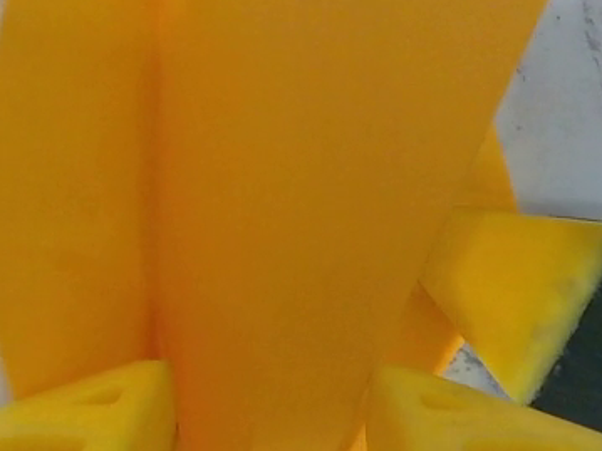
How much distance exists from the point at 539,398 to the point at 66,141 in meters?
0.088

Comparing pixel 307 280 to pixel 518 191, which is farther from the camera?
pixel 518 191

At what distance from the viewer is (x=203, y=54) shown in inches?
3.89

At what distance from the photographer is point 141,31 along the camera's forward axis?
0.339 feet

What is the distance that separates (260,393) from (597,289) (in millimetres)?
58

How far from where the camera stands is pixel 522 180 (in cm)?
16.2

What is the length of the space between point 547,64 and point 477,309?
71 mm

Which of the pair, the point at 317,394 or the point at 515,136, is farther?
the point at 515,136

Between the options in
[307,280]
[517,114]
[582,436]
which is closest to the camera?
[582,436]

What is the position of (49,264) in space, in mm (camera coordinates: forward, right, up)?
(104, -40, -6)

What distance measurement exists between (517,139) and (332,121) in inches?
3.14

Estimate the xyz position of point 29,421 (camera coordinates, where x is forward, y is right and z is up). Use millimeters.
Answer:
(71, -30, -21)

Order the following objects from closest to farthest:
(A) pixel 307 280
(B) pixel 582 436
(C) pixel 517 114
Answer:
(B) pixel 582 436, (A) pixel 307 280, (C) pixel 517 114

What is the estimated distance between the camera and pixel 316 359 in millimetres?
98

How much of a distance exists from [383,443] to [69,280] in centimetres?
5.5

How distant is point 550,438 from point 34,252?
0.254 ft

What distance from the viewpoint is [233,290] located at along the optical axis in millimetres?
98

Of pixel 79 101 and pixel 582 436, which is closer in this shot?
pixel 582 436

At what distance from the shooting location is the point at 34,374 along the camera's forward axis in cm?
10.6

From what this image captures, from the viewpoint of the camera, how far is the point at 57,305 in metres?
0.105

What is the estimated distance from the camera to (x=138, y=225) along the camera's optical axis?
0.108 m

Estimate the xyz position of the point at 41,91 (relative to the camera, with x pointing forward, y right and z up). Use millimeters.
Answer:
(98, -40, 21)

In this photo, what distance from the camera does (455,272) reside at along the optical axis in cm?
13.0
